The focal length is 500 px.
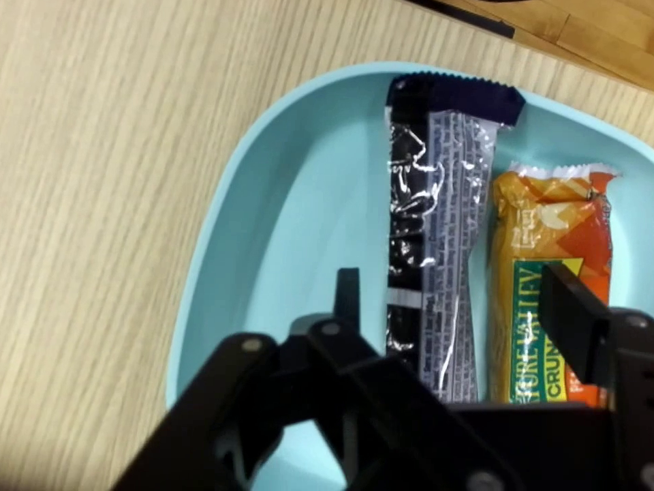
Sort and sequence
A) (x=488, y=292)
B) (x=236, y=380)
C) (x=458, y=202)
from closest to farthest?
(x=236, y=380), (x=458, y=202), (x=488, y=292)

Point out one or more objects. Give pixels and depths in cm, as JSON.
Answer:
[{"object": "dark bar", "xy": [438, 225], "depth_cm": 17.7}, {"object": "teal tray", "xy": [308, 225], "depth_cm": 20.7}, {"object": "orange-and-yellow bar", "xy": [523, 248], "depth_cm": 17.6}]

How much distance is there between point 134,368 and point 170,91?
11.6 cm

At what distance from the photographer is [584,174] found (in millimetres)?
179

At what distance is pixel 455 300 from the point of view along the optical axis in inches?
7.17

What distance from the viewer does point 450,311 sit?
18.2 centimetres

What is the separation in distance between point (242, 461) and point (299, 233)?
0.388 ft

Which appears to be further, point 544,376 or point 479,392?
point 479,392

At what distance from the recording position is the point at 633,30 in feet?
2.88

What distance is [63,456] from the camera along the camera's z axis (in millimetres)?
223

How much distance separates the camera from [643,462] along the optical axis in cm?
7.1

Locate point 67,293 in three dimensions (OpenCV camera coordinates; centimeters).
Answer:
(-10.7, 2.0, 21.4)

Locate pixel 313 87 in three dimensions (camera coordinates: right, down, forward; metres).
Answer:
(-0.005, -0.058, 0.185)

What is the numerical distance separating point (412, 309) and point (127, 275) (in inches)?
4.67

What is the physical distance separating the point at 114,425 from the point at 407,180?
162 millimetres

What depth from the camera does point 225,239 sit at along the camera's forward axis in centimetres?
19.1

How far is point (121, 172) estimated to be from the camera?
20.8cm

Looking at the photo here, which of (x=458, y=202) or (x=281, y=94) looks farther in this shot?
(x=281, y=94)
